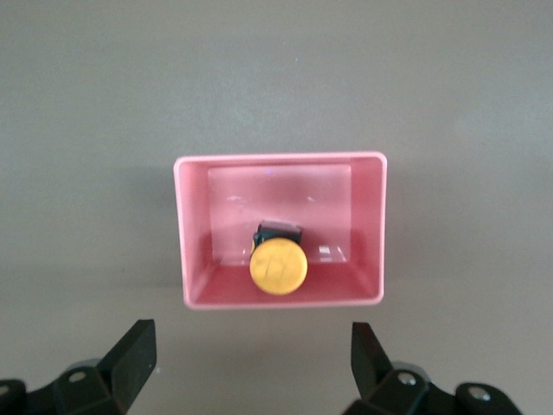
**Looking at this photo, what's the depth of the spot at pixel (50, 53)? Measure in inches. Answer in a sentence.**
The camera is 10.9 in from the spot at pixel (50, 53).

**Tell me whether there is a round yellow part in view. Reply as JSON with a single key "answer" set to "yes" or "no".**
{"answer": "yes"}

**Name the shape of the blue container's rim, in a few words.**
The container is pink; its rim is rectangular.

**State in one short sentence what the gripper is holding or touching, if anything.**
The gripper is open and isn't holding or touching anything.

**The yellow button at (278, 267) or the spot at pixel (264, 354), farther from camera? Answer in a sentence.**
The spot at pixel (264, 354) is more distant.

